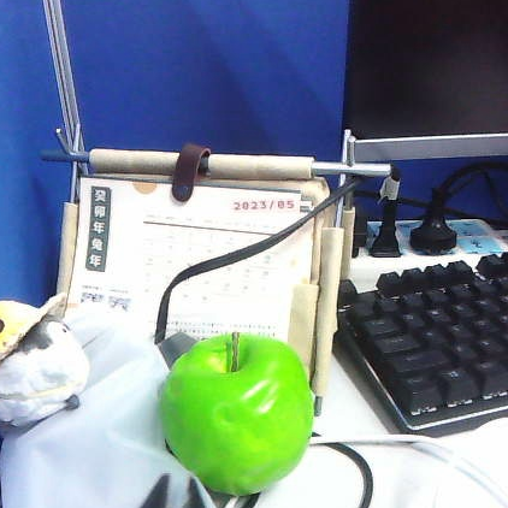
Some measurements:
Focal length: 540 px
### If the desk calendar is towed to the right on screen, is it being pulled toward the green apple?
Yes.

### If the green apple is pushed straight away from the desk calendar, which way does the green apple slide in the image, right or left?
Right.

### If this photo were turned upside down, which would then appear higher in it: the desk calendar or the green apple?
The green apple.

### Printing this photo line by line beginning at the top, would the green apple start printing later than the desk calendar?
Yes.

